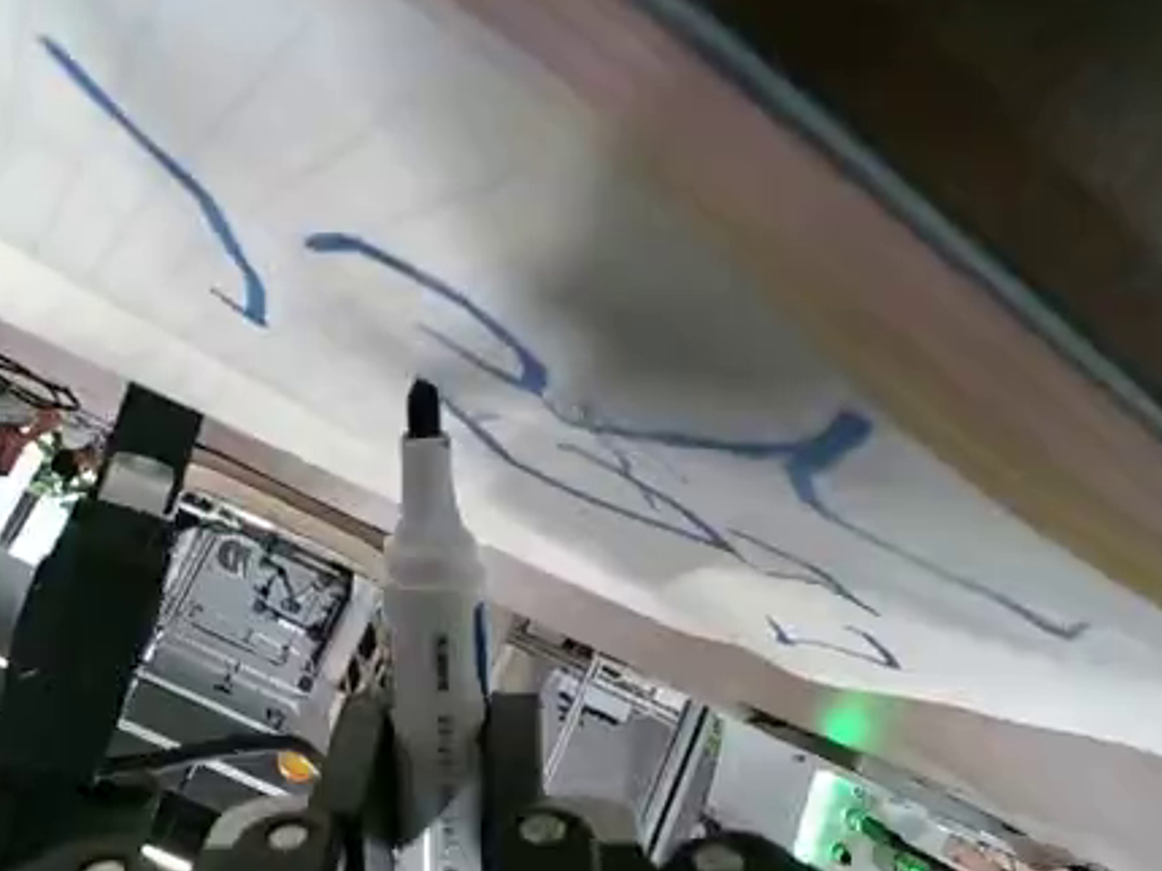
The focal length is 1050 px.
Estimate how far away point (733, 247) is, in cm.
6.7
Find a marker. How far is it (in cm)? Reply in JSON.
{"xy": [433, 591], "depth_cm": 13.5}
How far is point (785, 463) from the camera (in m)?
0.102
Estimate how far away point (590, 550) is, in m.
0.204
